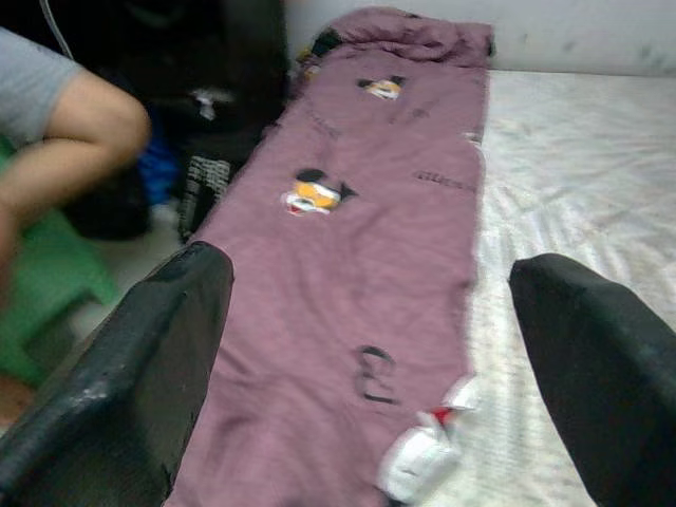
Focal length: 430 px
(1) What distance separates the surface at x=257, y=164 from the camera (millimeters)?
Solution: Estimated at 818 mm.
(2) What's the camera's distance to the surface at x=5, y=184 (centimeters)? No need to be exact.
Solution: The depth is 76 cm.
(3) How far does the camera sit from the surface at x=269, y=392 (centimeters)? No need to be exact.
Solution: Around 39 cm.
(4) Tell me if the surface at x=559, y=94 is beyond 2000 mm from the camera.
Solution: nope
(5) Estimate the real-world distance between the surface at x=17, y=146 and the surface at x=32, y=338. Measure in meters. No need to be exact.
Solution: Around 0.43 m, point to point.
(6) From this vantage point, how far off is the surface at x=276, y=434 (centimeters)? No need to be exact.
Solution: It's 35 cm away.
